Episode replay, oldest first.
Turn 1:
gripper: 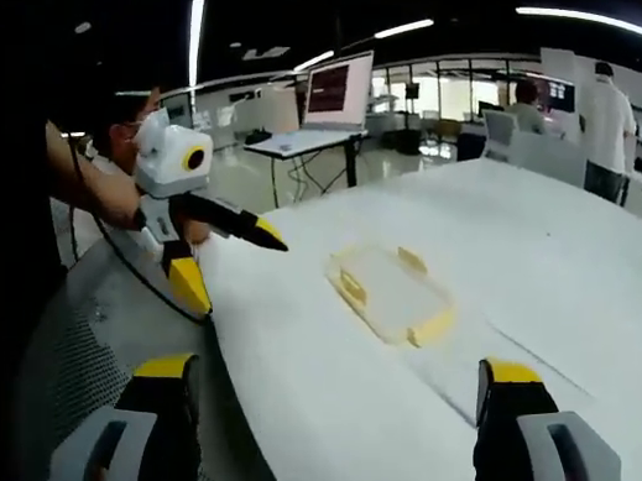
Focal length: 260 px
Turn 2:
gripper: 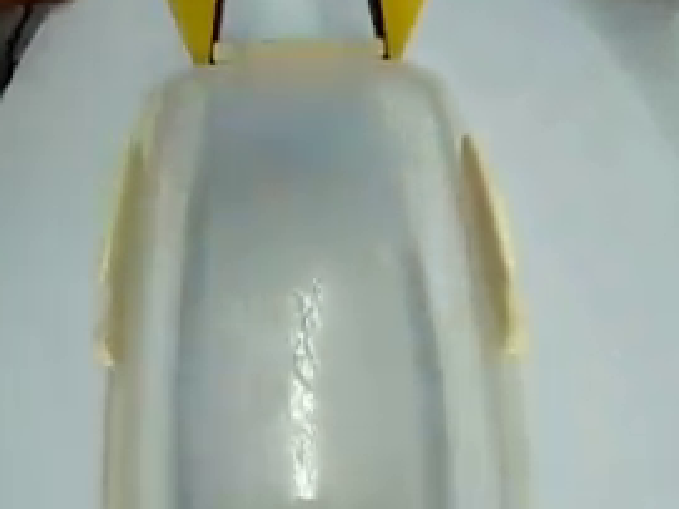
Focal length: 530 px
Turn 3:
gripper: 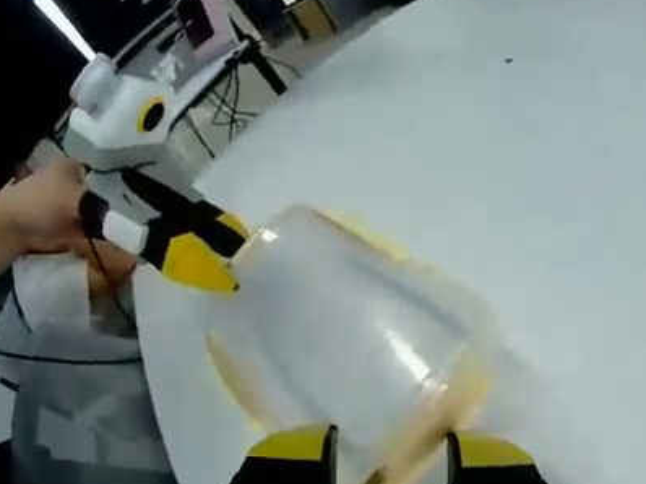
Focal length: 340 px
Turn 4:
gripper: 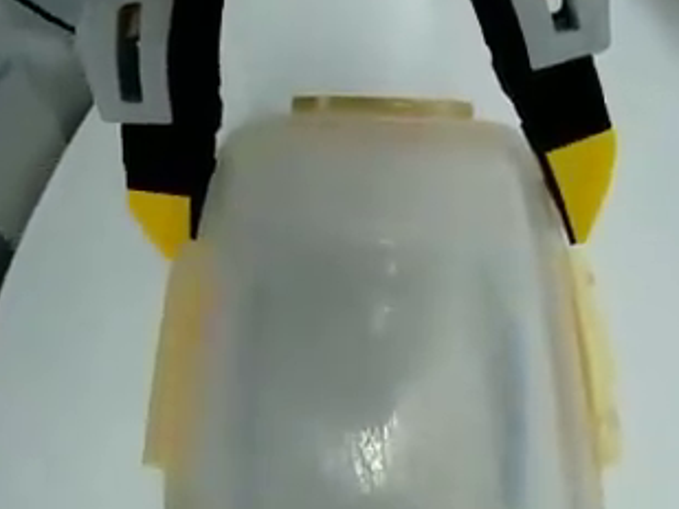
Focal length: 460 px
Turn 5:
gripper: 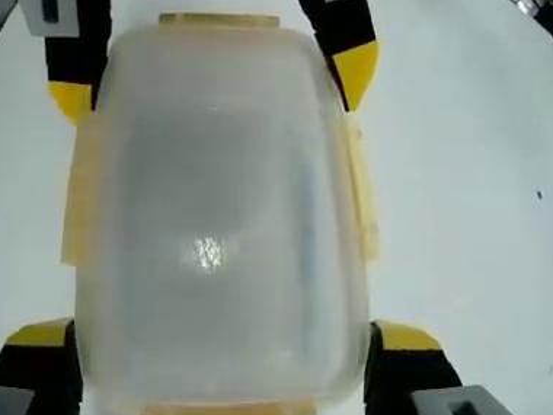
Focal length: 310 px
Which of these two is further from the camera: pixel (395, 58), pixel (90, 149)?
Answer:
Pixel (395, 58).
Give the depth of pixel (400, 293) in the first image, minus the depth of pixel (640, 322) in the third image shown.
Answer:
20 centimetres.
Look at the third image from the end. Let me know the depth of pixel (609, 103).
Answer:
22 centimetres.
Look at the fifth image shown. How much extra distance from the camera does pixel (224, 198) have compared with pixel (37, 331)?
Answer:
6 centimetres.
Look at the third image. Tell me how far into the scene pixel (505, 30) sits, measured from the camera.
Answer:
41 centimetres.
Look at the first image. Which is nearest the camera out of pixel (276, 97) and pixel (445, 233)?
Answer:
Pixel (445, 233).
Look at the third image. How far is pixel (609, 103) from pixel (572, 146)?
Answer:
8 centimetres.
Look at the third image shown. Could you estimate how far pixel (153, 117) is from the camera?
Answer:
22 centimetres.
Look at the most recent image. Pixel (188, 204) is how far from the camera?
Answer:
13 centimetres.
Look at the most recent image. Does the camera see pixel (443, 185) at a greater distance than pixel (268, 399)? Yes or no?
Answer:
Yes.
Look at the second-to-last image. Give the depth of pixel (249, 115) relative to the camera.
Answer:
26 centimetres.
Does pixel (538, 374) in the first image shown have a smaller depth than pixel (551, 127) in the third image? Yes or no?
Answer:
Yes.
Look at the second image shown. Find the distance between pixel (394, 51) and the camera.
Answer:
19 centimetres.
